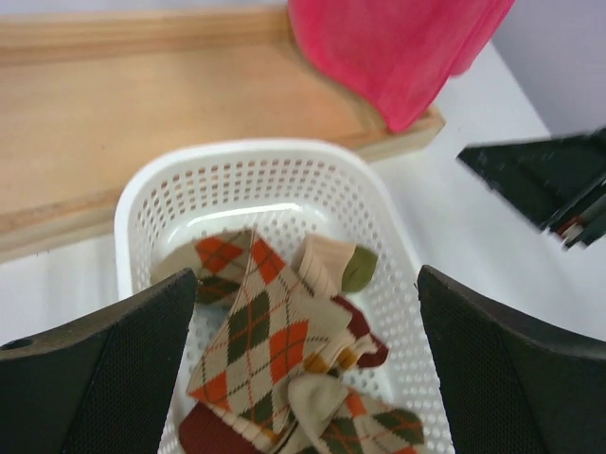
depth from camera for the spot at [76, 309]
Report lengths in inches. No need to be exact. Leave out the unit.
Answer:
12
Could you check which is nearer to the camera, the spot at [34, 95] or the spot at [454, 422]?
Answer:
spot at [454, 422]
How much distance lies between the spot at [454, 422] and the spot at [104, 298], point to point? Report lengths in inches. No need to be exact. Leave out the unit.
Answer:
12
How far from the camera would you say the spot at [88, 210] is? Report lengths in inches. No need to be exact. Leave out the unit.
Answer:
12
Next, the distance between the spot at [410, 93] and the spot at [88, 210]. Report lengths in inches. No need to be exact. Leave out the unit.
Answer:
14
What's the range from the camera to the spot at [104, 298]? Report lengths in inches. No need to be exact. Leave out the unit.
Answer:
13
